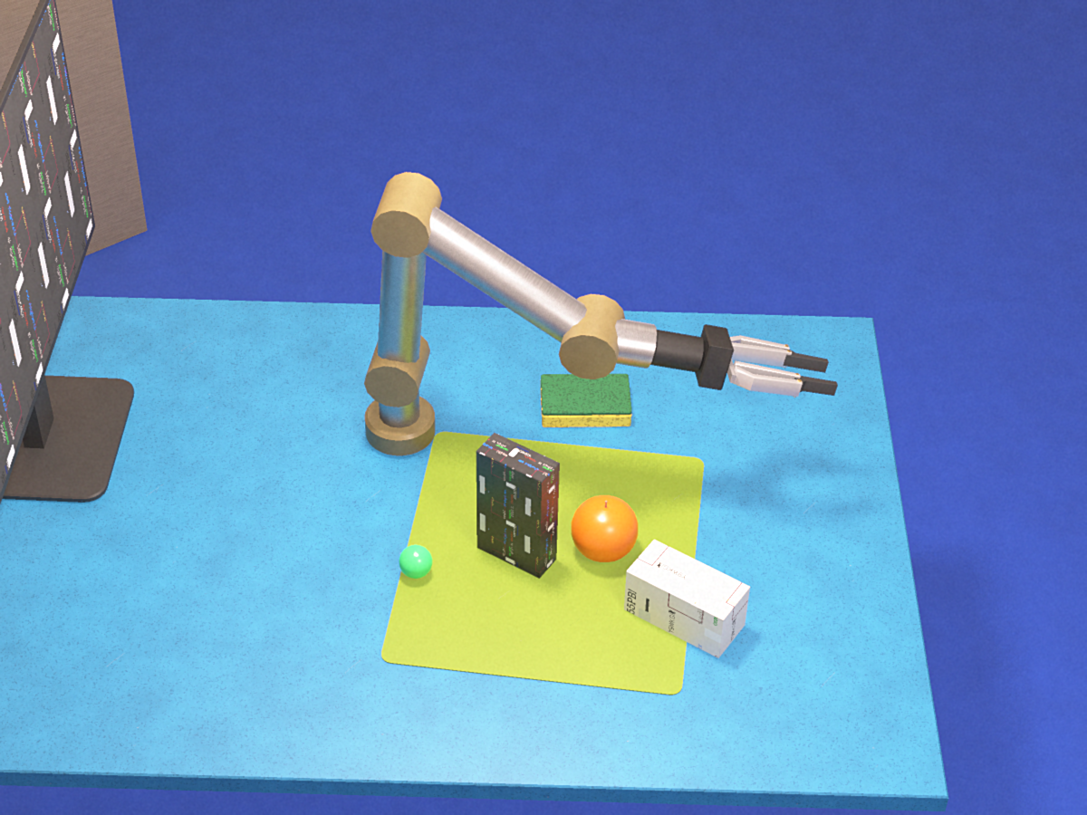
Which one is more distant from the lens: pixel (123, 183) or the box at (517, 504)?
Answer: Pixel (123, 183)
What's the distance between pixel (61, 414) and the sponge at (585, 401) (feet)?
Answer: Around 2.2ft
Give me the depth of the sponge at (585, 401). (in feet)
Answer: Around 8.2ft
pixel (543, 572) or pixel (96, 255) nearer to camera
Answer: Pixel (543, 572)
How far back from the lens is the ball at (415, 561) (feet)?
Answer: Around 7.5ft
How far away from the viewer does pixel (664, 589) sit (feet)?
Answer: Around 7.3ft
